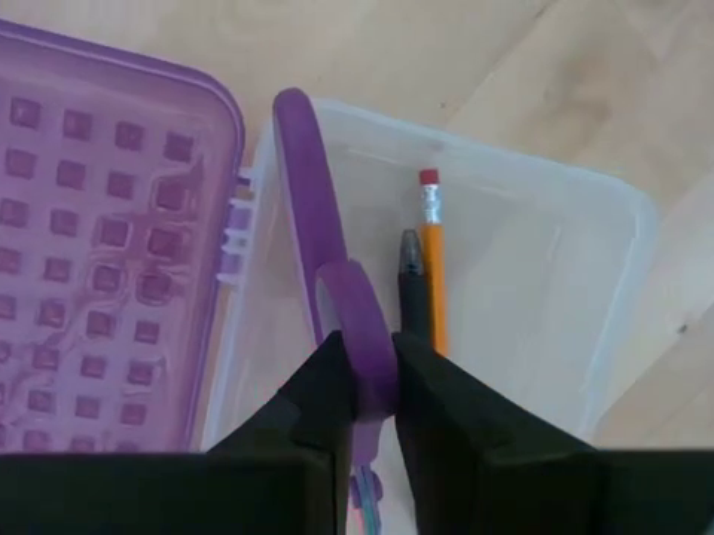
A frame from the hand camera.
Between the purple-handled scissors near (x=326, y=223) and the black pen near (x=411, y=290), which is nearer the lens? the purple-handled scissors
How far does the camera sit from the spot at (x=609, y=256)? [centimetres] approx. 20 cm
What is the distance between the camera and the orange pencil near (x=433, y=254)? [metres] approx. 0.18 m
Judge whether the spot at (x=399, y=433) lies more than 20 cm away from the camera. no
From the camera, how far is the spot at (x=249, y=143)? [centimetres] approx. 17 cm
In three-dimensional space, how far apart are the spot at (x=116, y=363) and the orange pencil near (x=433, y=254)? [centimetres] approx. 12 cm
